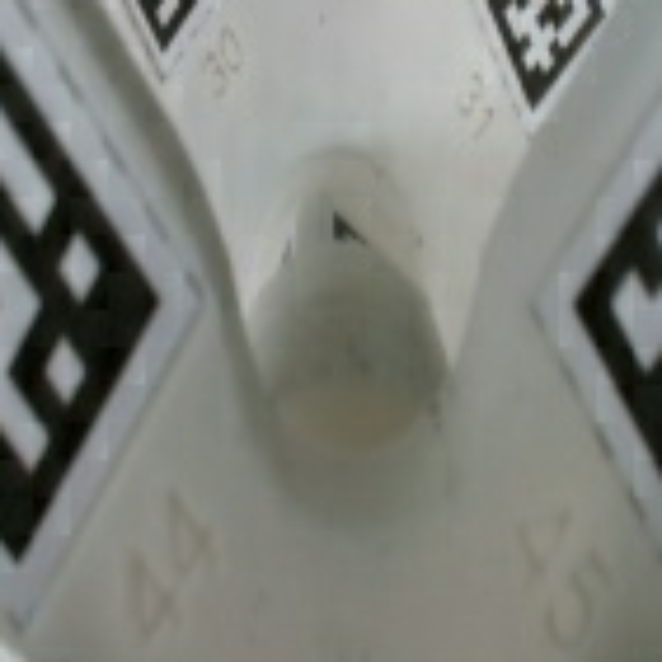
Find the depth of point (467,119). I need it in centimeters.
17.7 cm

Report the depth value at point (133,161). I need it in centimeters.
6.1 cm

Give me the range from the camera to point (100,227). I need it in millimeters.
62 mm

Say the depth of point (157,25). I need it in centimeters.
17.3 cm

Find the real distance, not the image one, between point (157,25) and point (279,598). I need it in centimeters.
12.3 cm

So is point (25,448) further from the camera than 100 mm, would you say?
no

